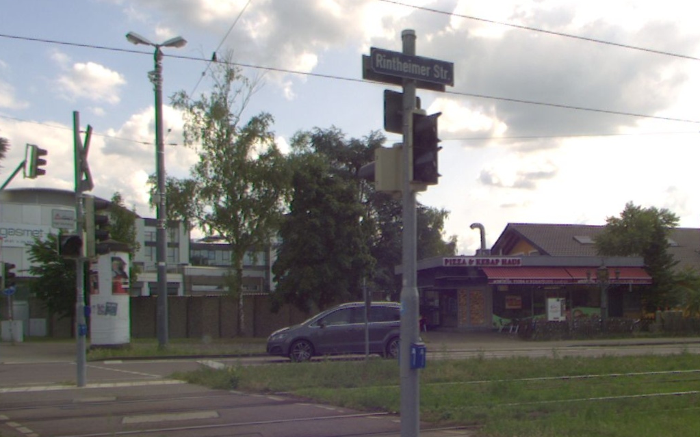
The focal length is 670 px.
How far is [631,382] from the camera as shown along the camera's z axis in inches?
503

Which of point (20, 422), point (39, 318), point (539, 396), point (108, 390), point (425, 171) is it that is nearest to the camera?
point (425, 171)

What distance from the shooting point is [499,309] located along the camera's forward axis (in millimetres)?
44204

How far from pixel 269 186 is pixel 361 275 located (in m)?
6.22

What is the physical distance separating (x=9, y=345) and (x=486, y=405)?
1109 inches

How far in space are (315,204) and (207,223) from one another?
582 centimetres

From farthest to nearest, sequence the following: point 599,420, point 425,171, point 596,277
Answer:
1. point 596,277
2. point 599,420
3. point 425,171

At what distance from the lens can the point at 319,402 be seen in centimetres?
1076

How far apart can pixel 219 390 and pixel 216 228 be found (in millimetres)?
22351

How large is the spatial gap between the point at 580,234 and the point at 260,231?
85.0 feet

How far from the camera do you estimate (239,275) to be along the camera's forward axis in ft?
114

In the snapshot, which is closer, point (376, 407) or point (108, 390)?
point (376, 407)

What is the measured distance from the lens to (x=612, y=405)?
9215 millimetres

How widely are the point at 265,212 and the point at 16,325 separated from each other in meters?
14.1

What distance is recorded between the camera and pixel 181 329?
3837cm

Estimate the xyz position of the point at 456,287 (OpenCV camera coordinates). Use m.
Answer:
(6.01, 3.69, 37.25)

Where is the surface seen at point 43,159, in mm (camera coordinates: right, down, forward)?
(-8429, -1525, 19813)

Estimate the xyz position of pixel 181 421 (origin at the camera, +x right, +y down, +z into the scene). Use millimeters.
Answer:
(-2240, 2614, 9011)

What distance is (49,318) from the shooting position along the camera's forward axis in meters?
42.4

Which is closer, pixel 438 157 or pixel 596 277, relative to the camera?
pixel 438 157

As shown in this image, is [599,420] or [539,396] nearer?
[599,420]

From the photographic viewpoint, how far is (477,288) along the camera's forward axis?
3654 centimetres

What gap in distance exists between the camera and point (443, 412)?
29.8 ft
